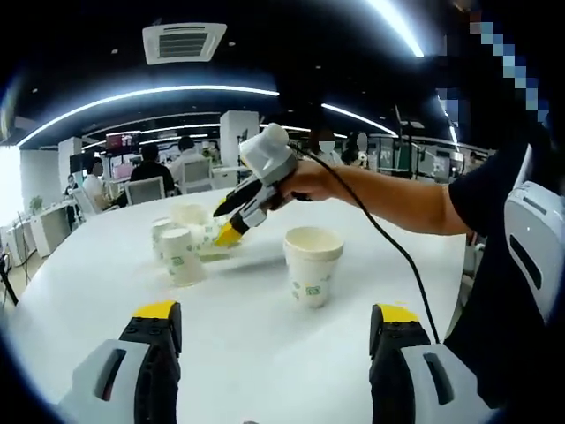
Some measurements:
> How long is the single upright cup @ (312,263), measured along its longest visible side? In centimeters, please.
9.6cm.
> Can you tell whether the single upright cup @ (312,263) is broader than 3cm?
Yes.
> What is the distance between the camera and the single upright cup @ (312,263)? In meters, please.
0.193m.
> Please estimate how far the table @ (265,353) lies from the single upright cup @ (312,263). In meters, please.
0.111m.
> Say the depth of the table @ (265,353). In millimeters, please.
160mm.
